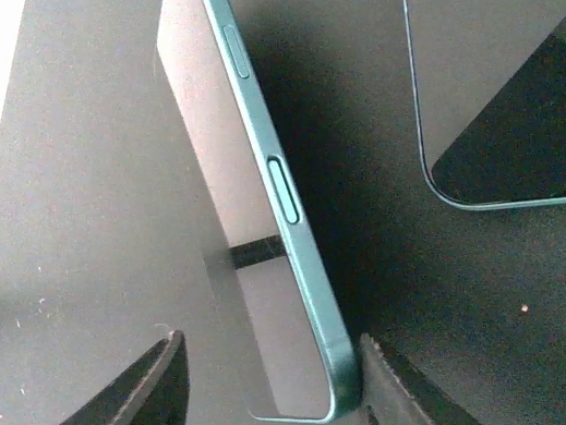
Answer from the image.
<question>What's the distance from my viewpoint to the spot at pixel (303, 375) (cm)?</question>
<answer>9.8 cm from the camera.</answer>
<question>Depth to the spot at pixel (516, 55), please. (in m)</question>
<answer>About 0.085 m from the camera.</answer>
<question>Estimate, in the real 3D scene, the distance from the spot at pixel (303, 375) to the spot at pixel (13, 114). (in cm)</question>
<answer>That's roughly 39.0 cm.</answer>
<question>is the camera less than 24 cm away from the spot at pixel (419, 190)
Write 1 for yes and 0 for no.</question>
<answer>1</answer>
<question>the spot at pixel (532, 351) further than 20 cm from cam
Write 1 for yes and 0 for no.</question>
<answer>0</answer>
